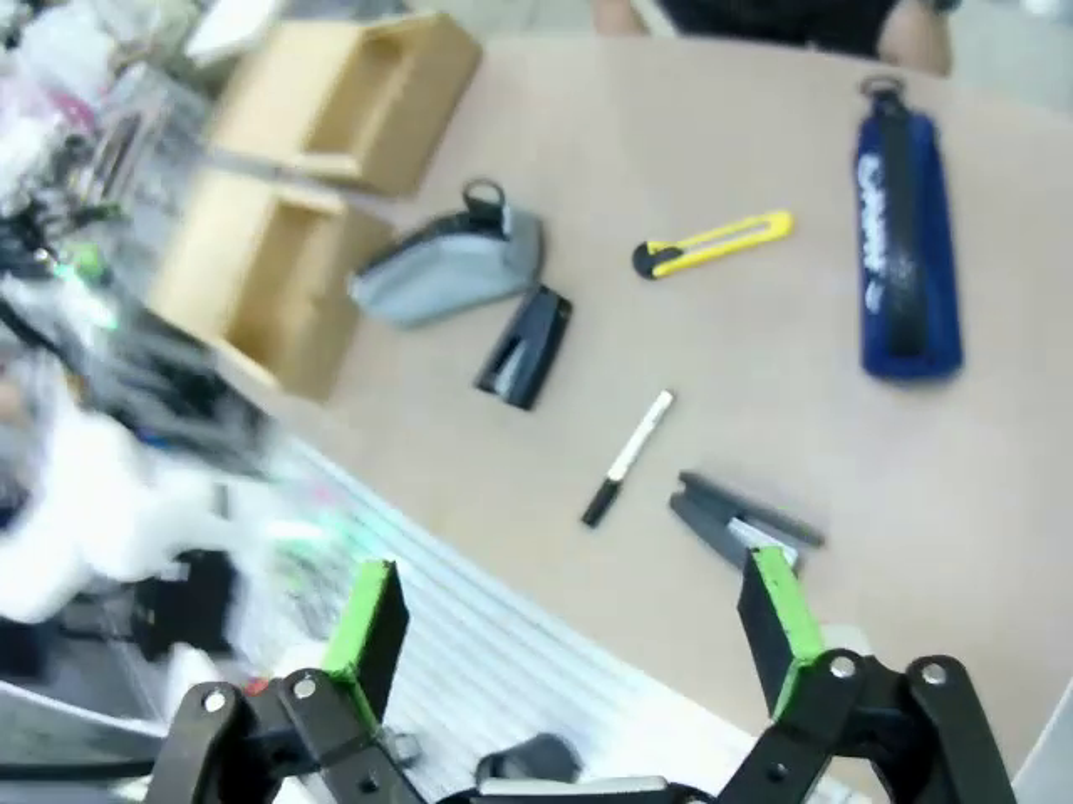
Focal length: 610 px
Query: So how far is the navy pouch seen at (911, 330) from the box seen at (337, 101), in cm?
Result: 81.2
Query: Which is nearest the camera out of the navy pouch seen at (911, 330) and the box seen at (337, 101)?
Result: navy pouch
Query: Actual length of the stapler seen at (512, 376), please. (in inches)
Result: 4.3
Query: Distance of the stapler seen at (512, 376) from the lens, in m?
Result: 0.575
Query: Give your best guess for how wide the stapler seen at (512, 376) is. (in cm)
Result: 5.6
